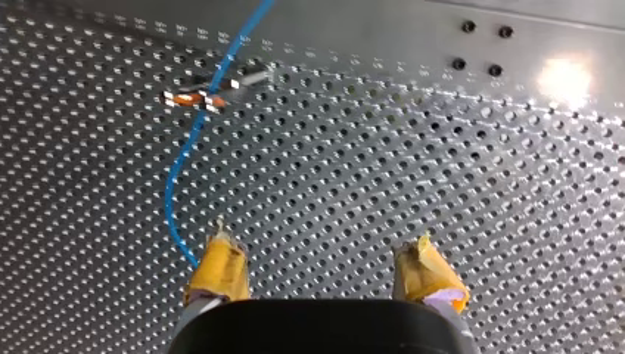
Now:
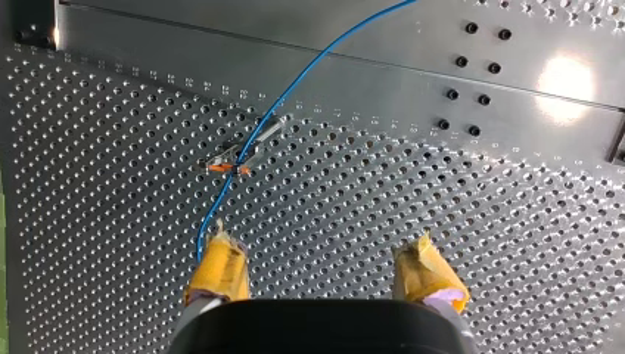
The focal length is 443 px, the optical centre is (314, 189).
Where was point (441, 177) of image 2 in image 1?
[457, 130]
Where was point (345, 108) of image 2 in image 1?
[343, 51]
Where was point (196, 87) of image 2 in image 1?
[171, 34]
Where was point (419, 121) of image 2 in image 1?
[430, 62]
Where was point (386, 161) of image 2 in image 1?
[393, 113]
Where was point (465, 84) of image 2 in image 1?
[482, 14]
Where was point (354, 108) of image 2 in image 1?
[353, 50]
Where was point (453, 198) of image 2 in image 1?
[471, 154]
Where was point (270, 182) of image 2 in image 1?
[260, 143]
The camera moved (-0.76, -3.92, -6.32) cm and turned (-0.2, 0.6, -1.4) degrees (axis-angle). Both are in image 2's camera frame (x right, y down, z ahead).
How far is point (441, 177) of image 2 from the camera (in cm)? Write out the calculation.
In image 1: (457, 130)
Lens distortion: small
With the camera's turn undone = (457, 130) rotated by (0.2, -0.6, 1.4) degrees = (453, 132)
Shift in y = 132 − 177 = -45 px
Pixels from centre = 132 − 189 = -57 px
Depth = (focal length × move down − pixels from centre × move ahead) ÷ shift = (443 × (-3.92) − (-57) × (-6.32)) ÷ (-45) = (-1736.56 − 360.24) ÷ (-45) = -2096.8 ÷ (-45) = 46.6 cm
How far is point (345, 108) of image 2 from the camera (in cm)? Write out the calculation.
In image 1: (343, 51)
Lens distortion: small
With the camera's turn undone = (343, 51) rotated by (0.2, -0.6, 1.4) degrees = (342, 50)
Shift in y = 50 − 108 = -58 px
Pixels from centre = 50 − 189 = -139 px
Depth = (focal length × move down − pixels from centre × move ahead) ÷ shift = (443 × (-3.92) − (-139) × (-6.32)) ÷ (-58) = (-1736.56 − 878.48) ÷ (-58) = -2615.04 ÷ (-58) = 45.1 cm
